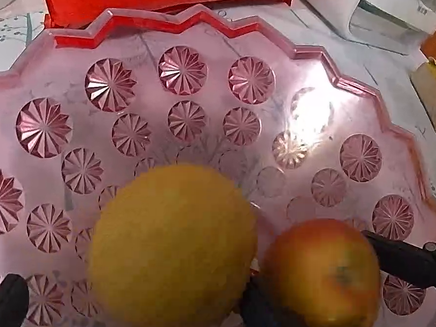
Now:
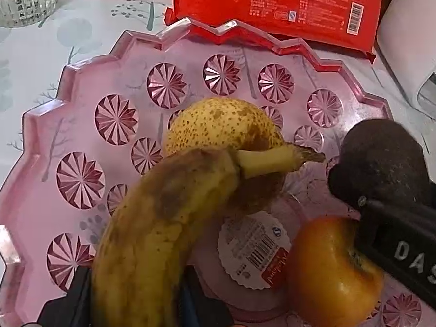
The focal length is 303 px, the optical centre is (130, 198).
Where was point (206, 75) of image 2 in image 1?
[91, 93]
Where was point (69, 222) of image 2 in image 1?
out of view
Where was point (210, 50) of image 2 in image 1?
[92, 57]
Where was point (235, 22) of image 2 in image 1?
[112, 12]
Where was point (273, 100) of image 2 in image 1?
[185, 93]
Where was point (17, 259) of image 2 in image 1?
out of view
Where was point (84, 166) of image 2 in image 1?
out of view
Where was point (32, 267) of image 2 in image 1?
out of view
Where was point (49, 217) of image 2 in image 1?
out of view
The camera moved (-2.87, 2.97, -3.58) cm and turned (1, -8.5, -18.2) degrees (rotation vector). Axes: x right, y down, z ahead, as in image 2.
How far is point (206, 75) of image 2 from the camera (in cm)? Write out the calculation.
Same point in image 1: (91, 93)
Lens distortion: too large to triangulate
Estimated depth ~ 18.6 cm
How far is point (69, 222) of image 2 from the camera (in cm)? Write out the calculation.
Same point in image 1: out of view, so can't triangulate
Estimated depth ~ 13.8 cm
